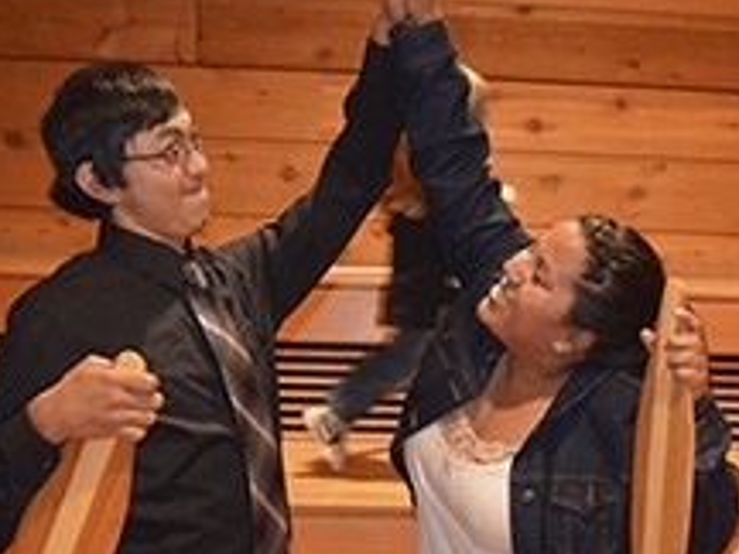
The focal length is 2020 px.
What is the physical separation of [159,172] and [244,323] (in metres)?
0.25

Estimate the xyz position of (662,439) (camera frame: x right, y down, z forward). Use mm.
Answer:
(419, 233, 2875)

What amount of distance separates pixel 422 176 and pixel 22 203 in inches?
108

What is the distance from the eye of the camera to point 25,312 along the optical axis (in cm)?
291

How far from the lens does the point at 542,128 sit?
591 centimetres

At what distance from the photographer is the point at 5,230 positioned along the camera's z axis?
580cm

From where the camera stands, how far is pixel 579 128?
5.93m

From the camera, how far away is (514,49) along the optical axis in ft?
19.4

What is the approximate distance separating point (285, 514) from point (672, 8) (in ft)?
11.0

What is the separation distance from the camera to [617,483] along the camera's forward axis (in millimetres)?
3043

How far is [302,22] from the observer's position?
231 inches

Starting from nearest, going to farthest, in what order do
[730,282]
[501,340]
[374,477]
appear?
[501,340], [374,477], [730,282]

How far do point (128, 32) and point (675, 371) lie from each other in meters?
3.31

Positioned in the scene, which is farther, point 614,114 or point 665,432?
point 614,114

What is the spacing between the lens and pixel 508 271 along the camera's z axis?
10.4 feet

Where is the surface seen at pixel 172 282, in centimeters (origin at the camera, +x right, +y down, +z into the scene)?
(-28, 1, 296)

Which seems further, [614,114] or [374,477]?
[614,114]

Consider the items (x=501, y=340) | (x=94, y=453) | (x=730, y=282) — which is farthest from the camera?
(x=730, y=282)

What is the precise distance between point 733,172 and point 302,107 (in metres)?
1.29

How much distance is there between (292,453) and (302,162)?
42.1 inches

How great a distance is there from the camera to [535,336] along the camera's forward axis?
10.3 feet

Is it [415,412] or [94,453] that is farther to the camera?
[415,412]

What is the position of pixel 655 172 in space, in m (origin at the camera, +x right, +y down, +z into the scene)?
(0.84, -0.31, 5.95)
